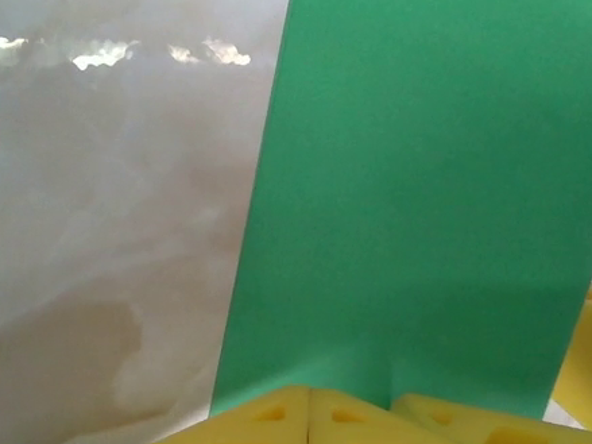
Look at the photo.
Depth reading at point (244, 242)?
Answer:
Around 91 millimetres.
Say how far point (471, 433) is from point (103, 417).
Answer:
Roughly 58 millimetres in a straight line.
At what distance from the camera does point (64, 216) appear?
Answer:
I'd say 71 millimetres.
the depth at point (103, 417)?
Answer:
84 millimetres, roughly.
